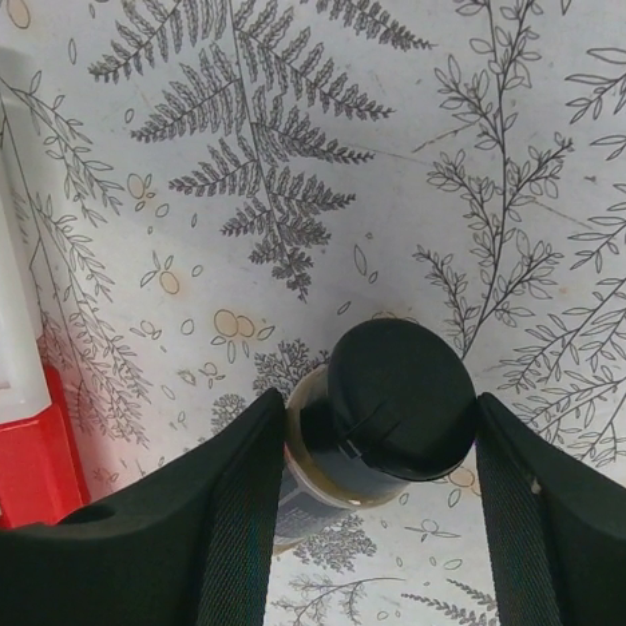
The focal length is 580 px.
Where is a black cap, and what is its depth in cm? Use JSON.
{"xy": [399, 381], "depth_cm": 13.0}
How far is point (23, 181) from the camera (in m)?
0.198
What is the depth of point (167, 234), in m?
0.187
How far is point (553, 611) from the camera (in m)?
0.073
